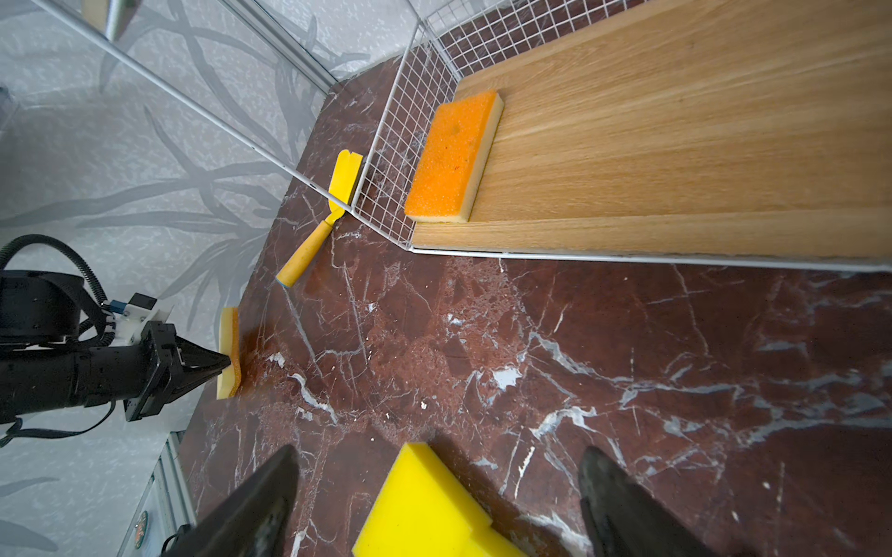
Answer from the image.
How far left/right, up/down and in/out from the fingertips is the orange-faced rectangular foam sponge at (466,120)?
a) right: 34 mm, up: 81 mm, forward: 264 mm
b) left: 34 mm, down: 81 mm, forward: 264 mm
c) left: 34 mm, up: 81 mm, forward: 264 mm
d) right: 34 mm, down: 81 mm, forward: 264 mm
a
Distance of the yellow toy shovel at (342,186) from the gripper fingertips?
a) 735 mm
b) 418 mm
b
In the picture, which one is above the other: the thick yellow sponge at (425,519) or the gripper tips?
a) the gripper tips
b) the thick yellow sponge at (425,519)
a
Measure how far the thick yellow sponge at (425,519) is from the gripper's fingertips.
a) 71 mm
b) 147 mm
b
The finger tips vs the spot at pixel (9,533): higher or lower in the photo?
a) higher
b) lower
a
